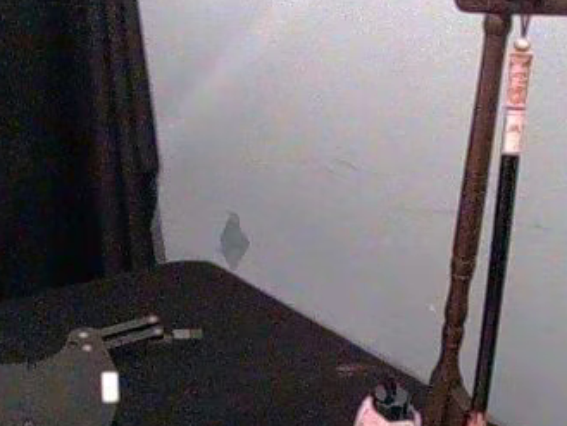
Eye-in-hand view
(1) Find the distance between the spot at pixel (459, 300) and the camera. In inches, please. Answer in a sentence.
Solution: The spot at pixel (459, 300) sits 13.8 inches from the camera.
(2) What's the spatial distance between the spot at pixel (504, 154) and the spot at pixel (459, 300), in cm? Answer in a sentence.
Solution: From the spot at pixel (504, 154) to the spot at pixel (459, 300) it is 8.9 centimetres.
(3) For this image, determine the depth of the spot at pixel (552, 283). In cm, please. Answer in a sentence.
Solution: From where the picture was taken, the spot at pixel (552, 283) is about 48.3 centimetres away.
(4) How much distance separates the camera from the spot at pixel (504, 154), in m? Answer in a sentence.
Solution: In camera coordinates, the spot at pixel (504, 154) has a depth of 0.299 metres.
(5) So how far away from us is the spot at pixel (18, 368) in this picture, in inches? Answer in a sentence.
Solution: Measured from the camera, the spot at pixel (18, 368) is 14.7 inches away.
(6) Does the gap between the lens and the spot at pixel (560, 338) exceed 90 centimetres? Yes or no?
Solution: No.
